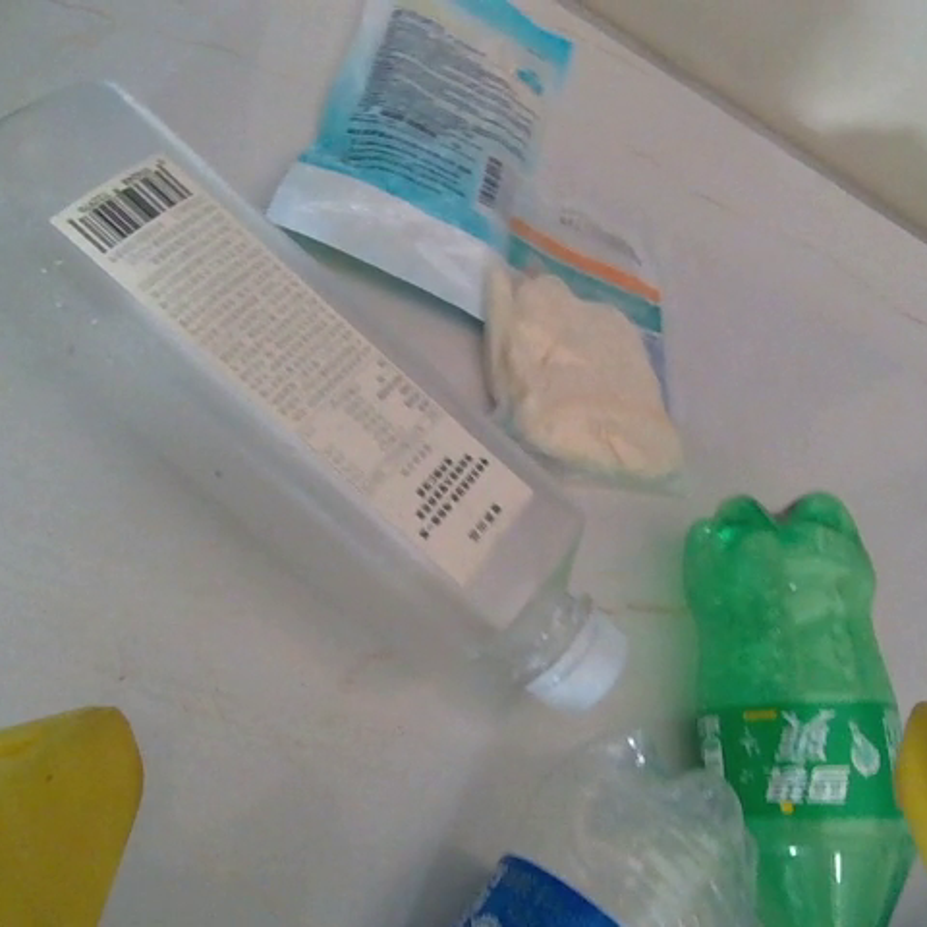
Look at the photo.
If the wrist camera rolled 180 degrees about its lens axis, on which side of the small snack packet at pixel (580, 356) would the blue-white packet at pixel (427, 145) appear, left or right?
=> Right
After rotating the picture a whole turn, is the green bottle at pixel (792, 676) on the right or left of the crushed blue-labelled bottle at pixel (628, 850)?
=> Right
I want to add a text label beside the green bottle at pixel (792, 676) on its side facing the gripper. Should it go to the left or right of the green bottle at pixel (792, 676)?
=> Left
